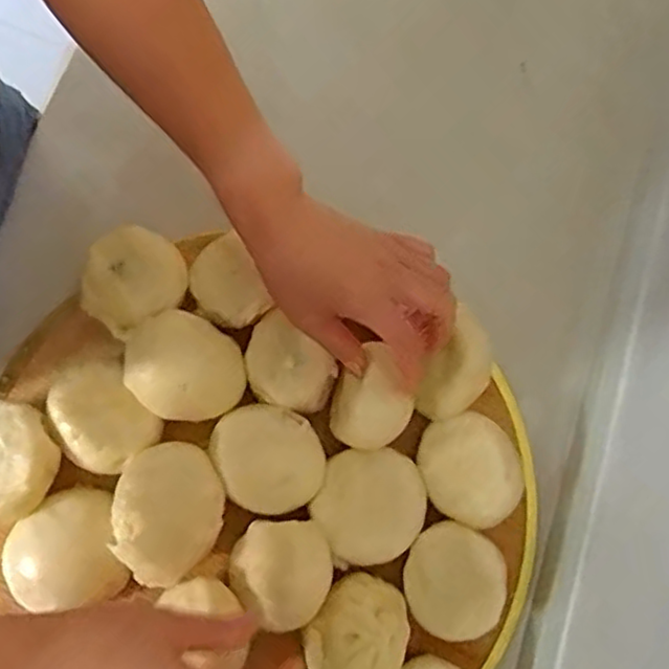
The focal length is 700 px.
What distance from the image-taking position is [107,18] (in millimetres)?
388

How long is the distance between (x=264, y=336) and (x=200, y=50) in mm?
194

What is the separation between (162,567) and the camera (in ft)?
1.496

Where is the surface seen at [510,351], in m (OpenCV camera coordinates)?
(0.153, 0.015, 0.605)

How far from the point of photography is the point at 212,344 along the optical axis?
1.584 feet

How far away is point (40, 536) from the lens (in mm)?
472

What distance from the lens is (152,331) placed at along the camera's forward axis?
47.5 centimetres

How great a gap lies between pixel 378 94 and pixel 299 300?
1.073 ft

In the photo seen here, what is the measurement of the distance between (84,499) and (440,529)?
24.3cm

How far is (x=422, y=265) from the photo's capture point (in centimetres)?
44.3

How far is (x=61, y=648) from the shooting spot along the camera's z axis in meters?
0.345

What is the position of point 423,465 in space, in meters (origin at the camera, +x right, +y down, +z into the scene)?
(0.064, 0.093, 0.500)

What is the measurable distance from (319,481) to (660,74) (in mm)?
439

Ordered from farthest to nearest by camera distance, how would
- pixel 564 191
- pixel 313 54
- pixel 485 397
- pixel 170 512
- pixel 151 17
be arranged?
pixel 313 54, pixel 564 191, pixel 485 397, pixel 170 512, pixel 151 17

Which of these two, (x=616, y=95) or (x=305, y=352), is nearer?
(x=305, y=352)

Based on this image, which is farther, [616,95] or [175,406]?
[616,95]

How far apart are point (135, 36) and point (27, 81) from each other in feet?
0.739

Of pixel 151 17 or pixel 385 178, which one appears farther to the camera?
pixel 385 178

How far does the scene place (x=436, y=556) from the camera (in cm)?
47.6

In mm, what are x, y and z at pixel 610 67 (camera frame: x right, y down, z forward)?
(242, -234, 604)

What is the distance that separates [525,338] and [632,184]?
15.7 cm

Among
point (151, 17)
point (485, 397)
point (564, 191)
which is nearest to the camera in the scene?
point (151, 17)

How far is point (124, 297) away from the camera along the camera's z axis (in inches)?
19.41
